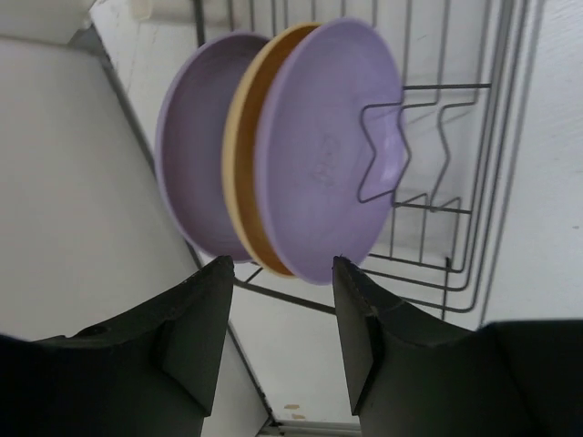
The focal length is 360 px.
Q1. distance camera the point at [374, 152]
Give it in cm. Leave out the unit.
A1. 31.4

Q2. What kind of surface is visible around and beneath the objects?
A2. A pale, whitish surface

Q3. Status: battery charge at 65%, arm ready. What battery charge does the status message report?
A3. 65%

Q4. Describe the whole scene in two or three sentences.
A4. Two purple plates and a yellow-orange one stand upright in a wire rack, seen from above. The rack rests on a pale surface, and two dark gripper fingers reach in from the bottom of the view. The lighting is dim.

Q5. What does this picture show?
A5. It shows a dark two-fingered gripper near a wire rack holding purple and yellow-orange plates.

